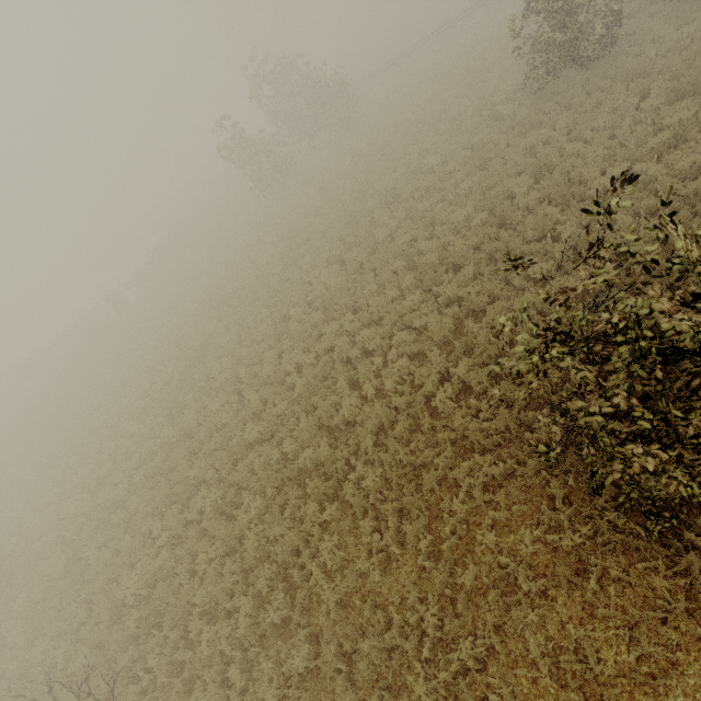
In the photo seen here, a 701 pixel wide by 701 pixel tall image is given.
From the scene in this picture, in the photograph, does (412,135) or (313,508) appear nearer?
(313,508)

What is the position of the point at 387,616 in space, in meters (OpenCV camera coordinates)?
(0.67, 4.86, 6.41)

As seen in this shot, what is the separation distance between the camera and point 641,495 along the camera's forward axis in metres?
4.89

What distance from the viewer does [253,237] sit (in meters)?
22.5

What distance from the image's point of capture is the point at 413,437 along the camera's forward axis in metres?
8.16

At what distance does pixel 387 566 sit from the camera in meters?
6.92

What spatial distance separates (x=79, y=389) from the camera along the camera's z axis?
21.9 meters

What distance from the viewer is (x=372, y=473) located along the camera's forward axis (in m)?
8.20

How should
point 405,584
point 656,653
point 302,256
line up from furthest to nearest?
1. point 302,256
2. point 405,584
3. point 656,653

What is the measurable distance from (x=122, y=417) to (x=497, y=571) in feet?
55.9

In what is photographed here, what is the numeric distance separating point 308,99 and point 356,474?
27.4 meters

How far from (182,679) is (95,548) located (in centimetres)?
656

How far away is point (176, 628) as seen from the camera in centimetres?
833

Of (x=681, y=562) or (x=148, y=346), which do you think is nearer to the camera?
(x=681, y=562)

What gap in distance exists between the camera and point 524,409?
7.37 m

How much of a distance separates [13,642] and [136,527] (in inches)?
210

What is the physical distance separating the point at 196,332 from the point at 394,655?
16787mm

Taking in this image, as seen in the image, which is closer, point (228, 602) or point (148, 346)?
point (228, 602)

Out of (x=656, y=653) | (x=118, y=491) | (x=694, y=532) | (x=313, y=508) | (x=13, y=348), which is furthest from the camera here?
(x=13, y=348)

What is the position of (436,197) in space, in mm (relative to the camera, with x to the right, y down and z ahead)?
(3346, -5946, 13641)
